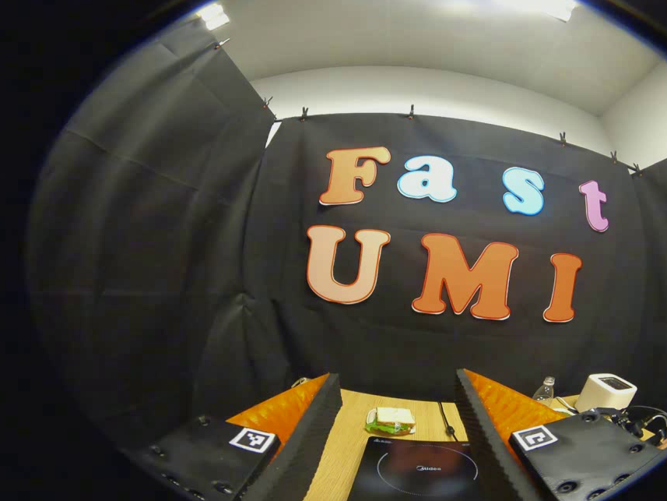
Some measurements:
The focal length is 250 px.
Please estimate how far the spot at [498, 181] lies from the spot at [333, 100].
(1) 1.44 meters
(2) 6.65 meters
(3) 14.30 meters
(4) 3.09 meters
Answer:
1
Please estimate how far the spot at [423, 327] lies from the spot at [253, 374].
(1) 1.71 meters
(2) 0.71 meters
(3) 0.46 meters
(4) 1.10 meters
Answer:
2
Please estimate how far the spot at [535, 393] lies from the spot at [542, 335].
(1) 0.18 meters
(2) 0.33 meters
(3) 0.10 meters
(4) 0.05 meters
Answer:
2
Depth-wise, how much farther is the spot at [333, 100] than the spot at [535, 393]?
(1) 0.66 meters
(2) 1.20 meters
Answer:
2
